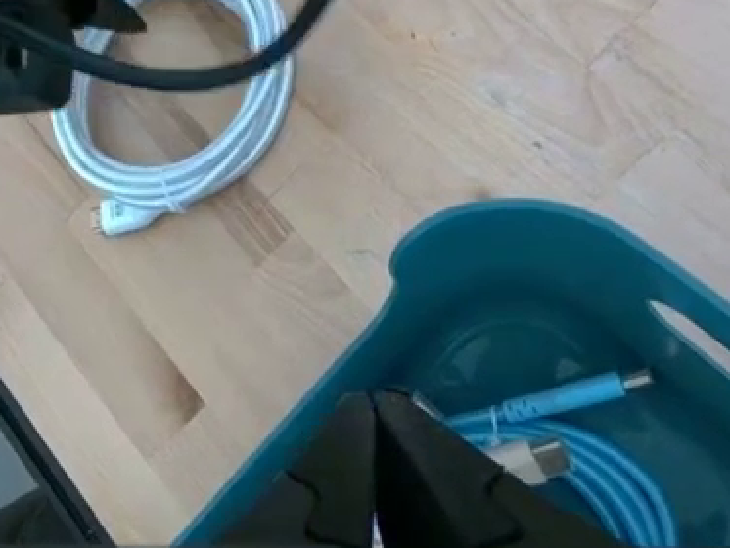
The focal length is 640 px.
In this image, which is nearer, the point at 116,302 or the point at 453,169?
the point at 453,169

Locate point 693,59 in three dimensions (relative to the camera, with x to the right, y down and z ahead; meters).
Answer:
(0.133, -0.087, 0.274)

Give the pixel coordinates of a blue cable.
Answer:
(562,400)

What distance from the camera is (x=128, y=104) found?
13.28 inches

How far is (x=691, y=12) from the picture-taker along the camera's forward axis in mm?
276

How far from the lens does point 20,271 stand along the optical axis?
0.346m

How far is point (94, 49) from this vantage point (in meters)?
0.337

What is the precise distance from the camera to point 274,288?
309mm

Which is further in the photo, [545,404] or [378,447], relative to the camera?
[545,404]

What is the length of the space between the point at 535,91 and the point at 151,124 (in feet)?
0.634

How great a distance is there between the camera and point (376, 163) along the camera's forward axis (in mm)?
302

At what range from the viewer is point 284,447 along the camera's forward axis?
0.705 feet

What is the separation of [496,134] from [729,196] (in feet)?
0.313

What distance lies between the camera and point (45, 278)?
342 mm

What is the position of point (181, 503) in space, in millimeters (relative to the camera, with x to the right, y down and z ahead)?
(-95, 118, 311)

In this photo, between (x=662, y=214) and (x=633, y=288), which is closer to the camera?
(x=633, y=288)

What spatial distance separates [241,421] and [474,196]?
0.508 feet

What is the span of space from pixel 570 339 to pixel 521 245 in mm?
84
